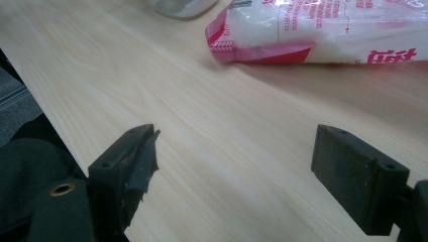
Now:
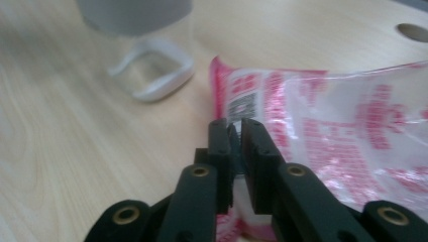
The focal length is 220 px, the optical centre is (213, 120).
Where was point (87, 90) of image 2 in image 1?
[136, 19]
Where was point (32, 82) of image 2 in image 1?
[93, 20]
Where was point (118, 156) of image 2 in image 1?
[173, 53]
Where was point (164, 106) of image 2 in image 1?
[201, 20]
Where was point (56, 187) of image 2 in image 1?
[132, 74]
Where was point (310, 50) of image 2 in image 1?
out of view
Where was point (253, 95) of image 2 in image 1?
out of view
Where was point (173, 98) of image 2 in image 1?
[207, 15]
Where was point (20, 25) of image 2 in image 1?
out of view
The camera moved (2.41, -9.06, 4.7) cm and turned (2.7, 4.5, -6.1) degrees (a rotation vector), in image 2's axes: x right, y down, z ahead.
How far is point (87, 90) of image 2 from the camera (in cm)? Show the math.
Same point in image 1: (136, 19)
Lens distortion: small
Without the rotation = (136, 19) rotated by (-2.7, -4.5, 6.1) degrees = (129, 20)
Disparity in y = 20 - 90 = -70 px
Pixels from centre = 20 - 120 = -100 px
Depth = (focal length · move down - pixels from centre · move ahead) / disparity = (220 · (-9.06) - (-100) · 4.7) / (-70) = (-1993.2 - (-470)) / (-70) = -1523.2 / (-70) = 21.8 cm
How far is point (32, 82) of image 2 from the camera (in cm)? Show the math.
Same point in image 1: (93, 20)
Lens distortion: small
Without the rotation = (93, 20) rotated by (-2.7, -4.5, 6.1) degrees = (84, 15)
Disparity in y = 15 - 82 = -67 px
Pixels from centre = 15 - 120 = -105 px
Depth = (focal length · move down - pixels from centre · move ahead) / disparity = (220 · (-9.06) - (-105) · 4.7) / (-67) = (-1993.2 - (-493.5)) / (-67) = -1499.7 / (-67) = 22.4 cm
